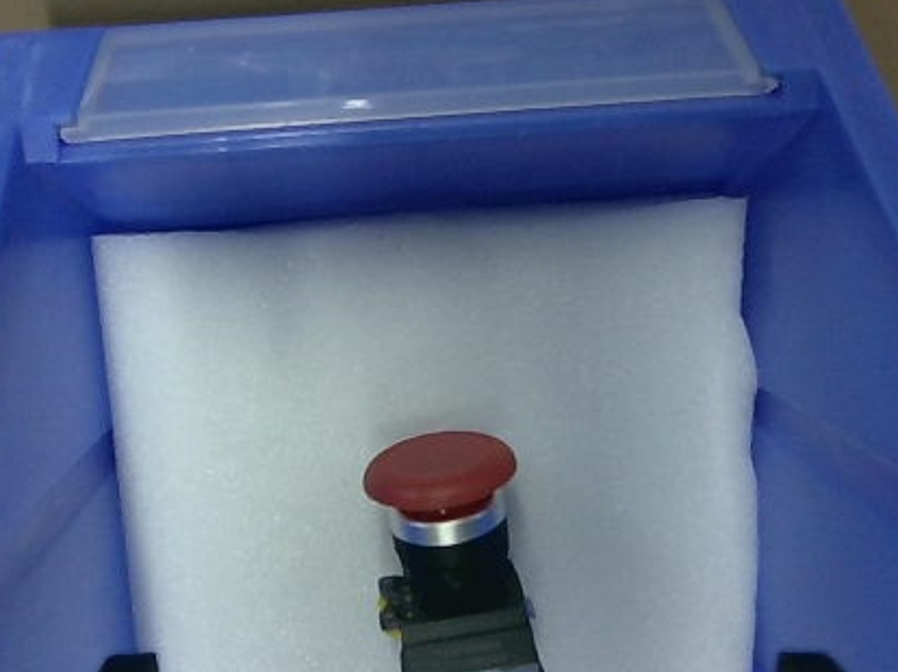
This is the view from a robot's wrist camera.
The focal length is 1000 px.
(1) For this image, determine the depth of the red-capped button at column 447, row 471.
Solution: 24.7 centimetres
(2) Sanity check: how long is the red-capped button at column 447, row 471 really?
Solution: 3.7 centimetres
